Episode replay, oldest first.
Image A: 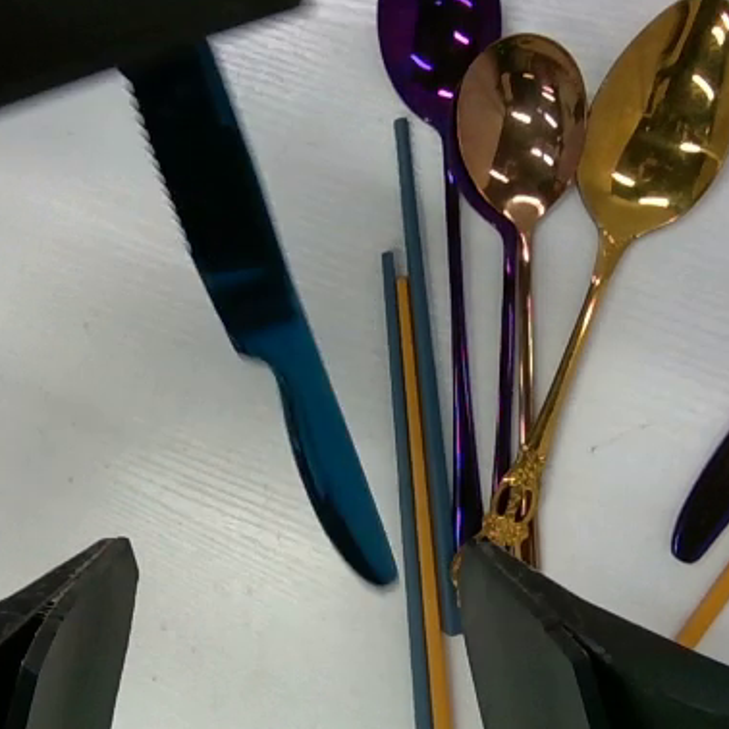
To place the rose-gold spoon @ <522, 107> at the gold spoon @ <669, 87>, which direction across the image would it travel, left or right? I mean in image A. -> Right.
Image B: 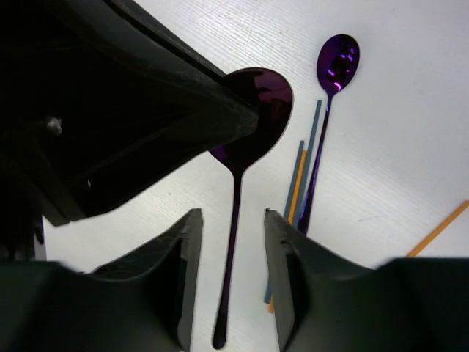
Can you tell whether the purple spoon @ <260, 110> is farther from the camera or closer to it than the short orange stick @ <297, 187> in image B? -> Closer.
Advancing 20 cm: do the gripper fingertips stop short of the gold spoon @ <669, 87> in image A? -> No.
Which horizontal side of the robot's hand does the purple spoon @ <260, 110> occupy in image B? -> Right.
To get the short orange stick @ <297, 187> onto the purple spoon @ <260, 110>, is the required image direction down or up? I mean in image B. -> Up.
